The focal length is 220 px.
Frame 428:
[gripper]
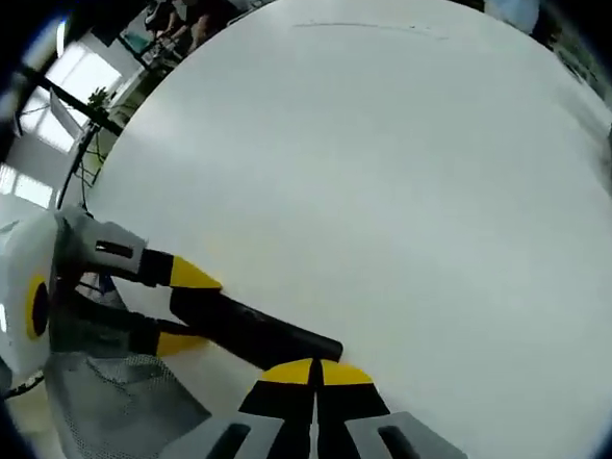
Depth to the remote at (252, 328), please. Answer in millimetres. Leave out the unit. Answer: 135
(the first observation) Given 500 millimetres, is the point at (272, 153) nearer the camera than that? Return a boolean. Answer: true
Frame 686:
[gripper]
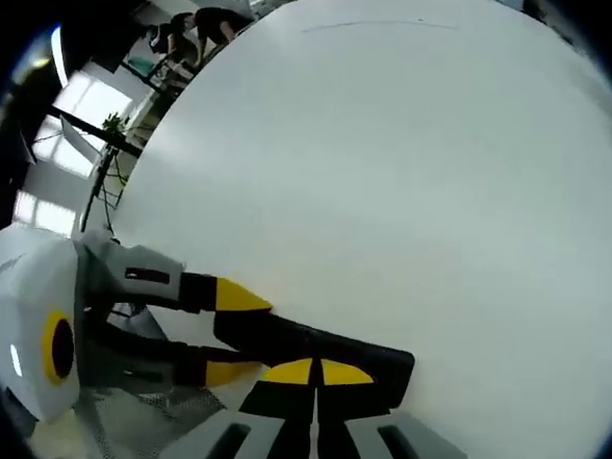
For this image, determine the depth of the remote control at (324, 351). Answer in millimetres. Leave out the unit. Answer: 118
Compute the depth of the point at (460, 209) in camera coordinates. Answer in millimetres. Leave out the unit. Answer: 117
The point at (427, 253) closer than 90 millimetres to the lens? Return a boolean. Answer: false
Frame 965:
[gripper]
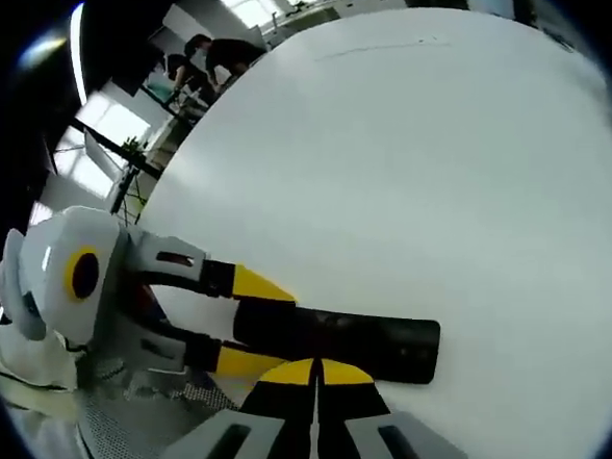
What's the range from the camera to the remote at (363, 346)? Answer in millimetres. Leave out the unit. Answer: 111
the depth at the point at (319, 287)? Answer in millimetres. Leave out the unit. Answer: 155
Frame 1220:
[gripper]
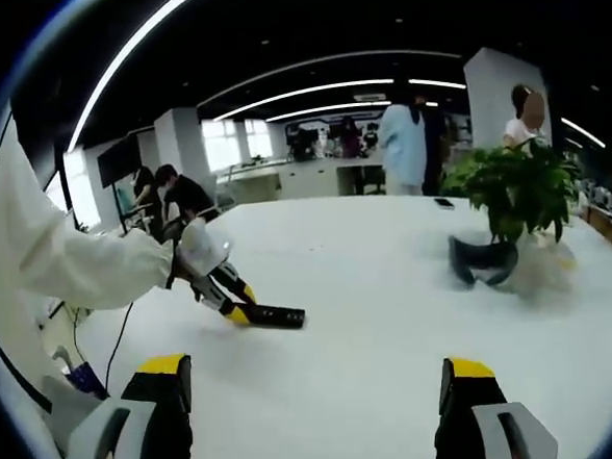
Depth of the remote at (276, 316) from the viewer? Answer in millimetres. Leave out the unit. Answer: 360
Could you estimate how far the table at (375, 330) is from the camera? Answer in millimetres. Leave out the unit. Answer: 319
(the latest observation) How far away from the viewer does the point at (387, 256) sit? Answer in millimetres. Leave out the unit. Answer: 521
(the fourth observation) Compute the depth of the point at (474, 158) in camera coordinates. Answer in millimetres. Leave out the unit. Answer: 439
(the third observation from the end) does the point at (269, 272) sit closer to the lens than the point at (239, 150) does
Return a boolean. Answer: true
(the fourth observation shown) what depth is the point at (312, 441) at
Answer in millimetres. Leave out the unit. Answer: 164
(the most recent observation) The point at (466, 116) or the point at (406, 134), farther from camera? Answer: point at (466, 116)
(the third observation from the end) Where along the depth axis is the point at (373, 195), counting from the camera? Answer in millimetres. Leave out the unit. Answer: 148
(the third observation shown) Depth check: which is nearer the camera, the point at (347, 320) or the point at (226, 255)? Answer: point at (347, 320)
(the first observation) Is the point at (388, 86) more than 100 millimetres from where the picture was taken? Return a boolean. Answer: true
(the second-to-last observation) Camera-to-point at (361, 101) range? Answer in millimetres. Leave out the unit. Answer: 229
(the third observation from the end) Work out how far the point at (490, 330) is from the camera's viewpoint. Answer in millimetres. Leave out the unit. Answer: 86
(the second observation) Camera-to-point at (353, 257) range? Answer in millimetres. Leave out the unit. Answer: 140
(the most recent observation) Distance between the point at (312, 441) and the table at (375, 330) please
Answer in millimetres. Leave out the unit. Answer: 205
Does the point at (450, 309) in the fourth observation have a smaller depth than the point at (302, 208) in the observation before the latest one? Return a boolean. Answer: false
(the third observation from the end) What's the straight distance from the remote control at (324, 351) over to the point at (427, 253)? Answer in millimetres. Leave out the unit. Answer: 88
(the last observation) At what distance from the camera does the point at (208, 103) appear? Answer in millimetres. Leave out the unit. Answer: 3592
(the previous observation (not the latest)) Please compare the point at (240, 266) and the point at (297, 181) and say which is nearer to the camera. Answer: point at (240, 266)
